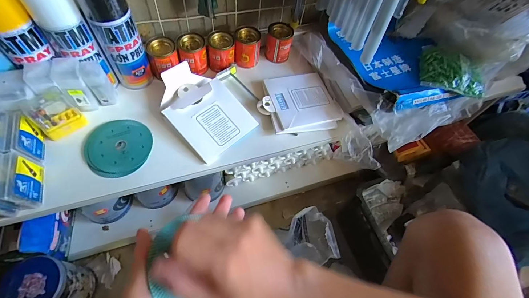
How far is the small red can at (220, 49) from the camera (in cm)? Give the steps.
Edge pixels: (216, 30), (220, 71)
Actual size ≈ 8.6 cm
Apparent size = √((220 − 216)² + (71 − 30)²) = 41 px
Focal length ≈ 260 px
Depth = focal length × actual size / apparent size = 260 × 8.6 / 41 = 54.5 cm
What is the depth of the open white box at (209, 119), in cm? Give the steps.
Edge pixels: (167, 69), (232, 145)
Actual size ≈ 18.5 cm
Apparent size = √((232 − 167)² + (145 − 69)²) = 100 px
Depth = focal length × actual size / apparent size = 260 × 18.5 / 100 = 48.1 cm
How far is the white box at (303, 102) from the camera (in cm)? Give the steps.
Edge pixels: (278, 119), (340, 107)
Actual size ≈ 12.9 cm
Apparent size = √((340 − 278)² + (119 − 107)²) = 63 px
Depth = focal length × actual size / apparent size = 260 × 12.9 / 63 = 53.2 cm
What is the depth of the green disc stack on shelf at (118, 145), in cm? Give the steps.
Edge pixels: (82, 149), (152, 148)
Actual size ≈ 12.3 cm
Apparent size = √((152 − 82)² + (149 − 148)²) = 70 px
Depth = focal length × actual size / apparent size = 260 × 12.3 / 70 = 45.7 cm
